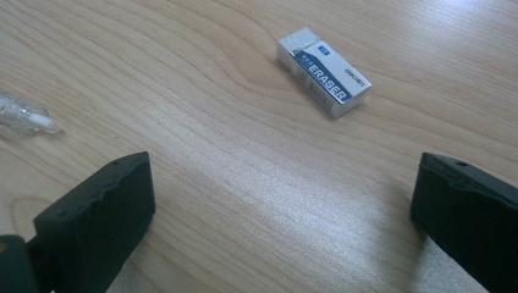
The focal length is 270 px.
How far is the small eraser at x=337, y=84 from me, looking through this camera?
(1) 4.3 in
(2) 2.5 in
(1)
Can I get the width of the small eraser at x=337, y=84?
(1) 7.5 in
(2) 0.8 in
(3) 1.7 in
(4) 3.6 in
(2)
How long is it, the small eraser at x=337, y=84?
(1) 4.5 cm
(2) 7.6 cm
(1)
